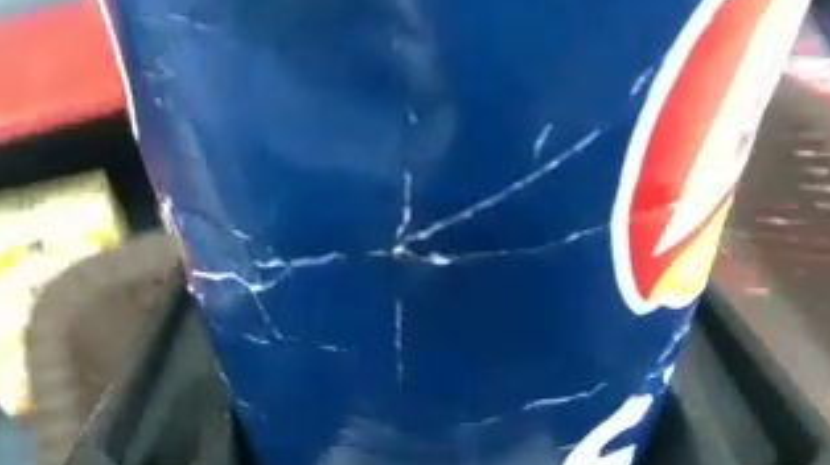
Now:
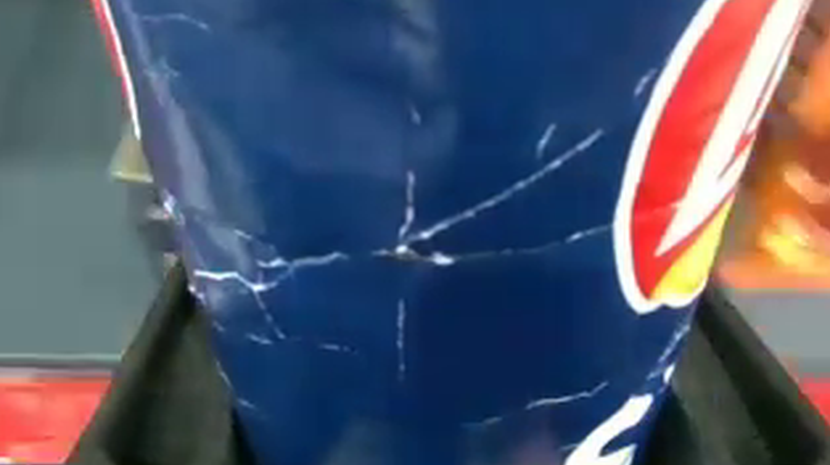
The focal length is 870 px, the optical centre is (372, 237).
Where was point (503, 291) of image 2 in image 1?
on the gripper
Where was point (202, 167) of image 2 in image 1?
on the gripper
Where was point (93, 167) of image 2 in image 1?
out of view
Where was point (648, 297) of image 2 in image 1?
on the gripper
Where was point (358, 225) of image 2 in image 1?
on the gripper
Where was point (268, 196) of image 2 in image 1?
on the gripper
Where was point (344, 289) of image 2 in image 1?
on the gripper
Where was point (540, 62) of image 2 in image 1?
on the gripper
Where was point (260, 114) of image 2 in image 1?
on the gripper
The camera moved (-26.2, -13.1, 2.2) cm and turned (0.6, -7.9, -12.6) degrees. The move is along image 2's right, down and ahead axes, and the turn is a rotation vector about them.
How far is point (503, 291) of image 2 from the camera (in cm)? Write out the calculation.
Match in image 1: it moves with the camera, so can't triangulate
Depth by eye ~ 6.3 cm
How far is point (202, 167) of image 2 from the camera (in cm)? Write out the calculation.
Match in image 1: it moves with the camera, so can't triangulate
Depth by eye ~ 6.1 cm
